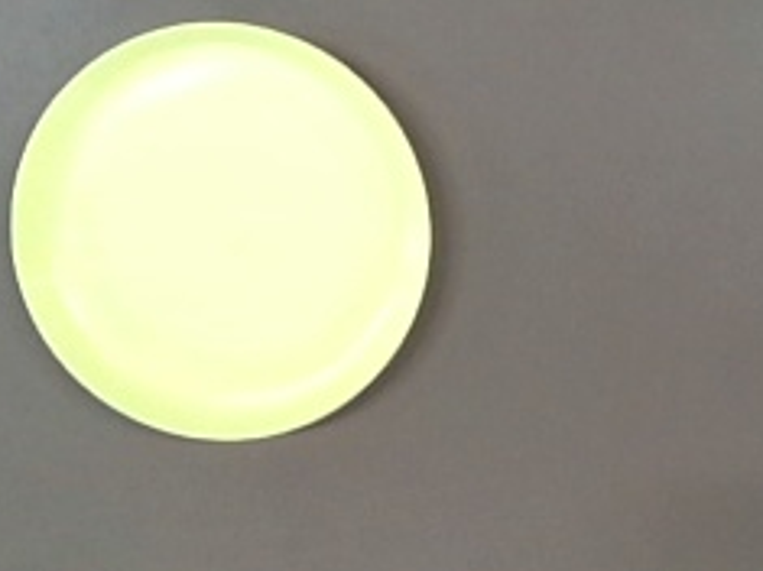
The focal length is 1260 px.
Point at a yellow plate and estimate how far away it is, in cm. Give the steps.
Location: (219, 193)
Opposite edges: (11, 231), (430, 231)
Size in the image = 430 - 11 = 419 px
Physical size ~ 18.6 cm
Depth = focal length * physical size / size in the image = 1260 * 18.6 / 419 = 55.9 cm
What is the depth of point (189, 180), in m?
0.562
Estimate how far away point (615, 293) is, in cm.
57.3
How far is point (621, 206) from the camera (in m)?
0.568
